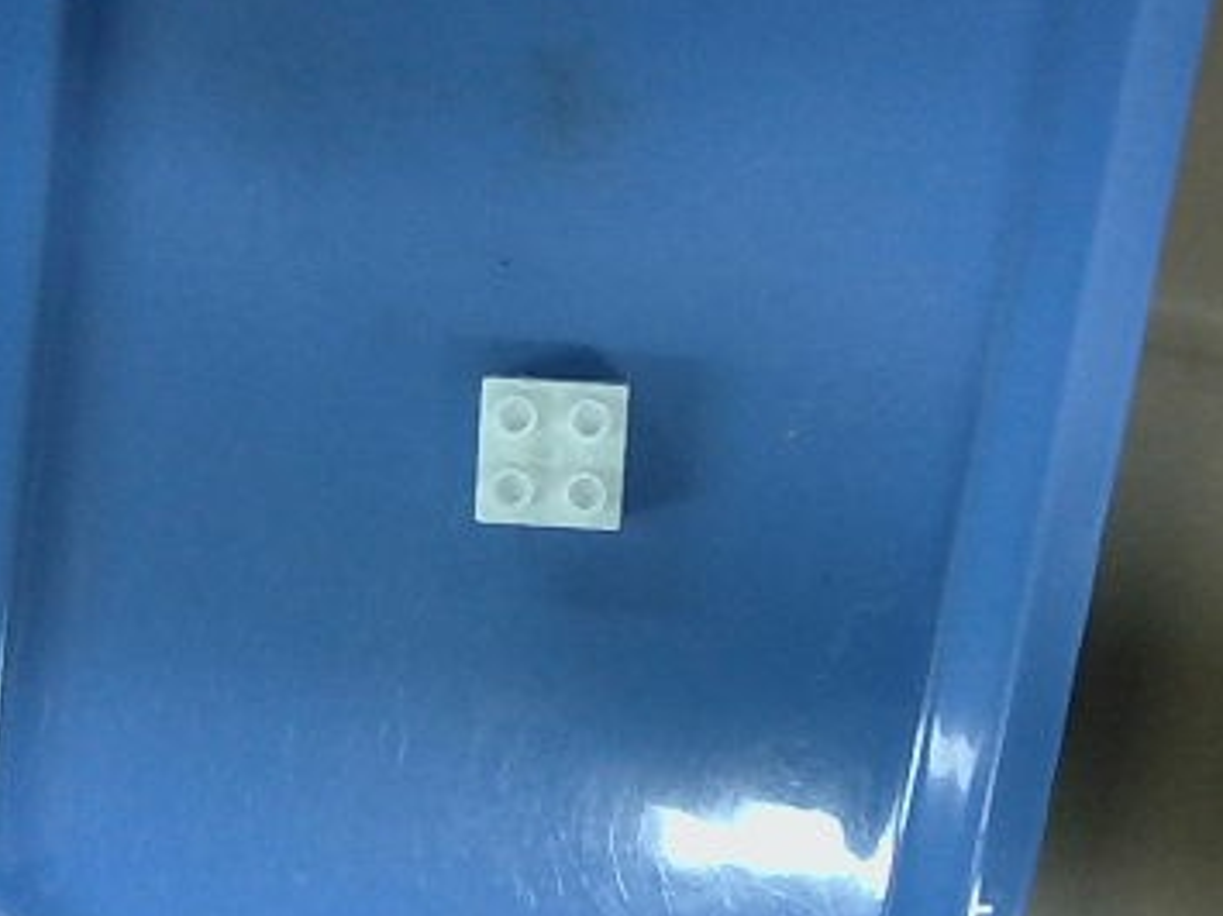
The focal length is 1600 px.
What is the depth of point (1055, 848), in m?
0.38
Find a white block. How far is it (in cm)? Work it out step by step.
Pixel: (556, 439)
Opposite edges: (481, 450), (626, 458)
Size in the image = sqrt((626 - 481)^2 + (458 - 450)^2) = 145 px
Physical size ≈ 3.1 cm
Distance = focal length * physical size / size in the image = 1600 * 3.1 / 145 = 34.2 cm
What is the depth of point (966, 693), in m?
0.37
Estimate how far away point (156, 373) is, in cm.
36.4
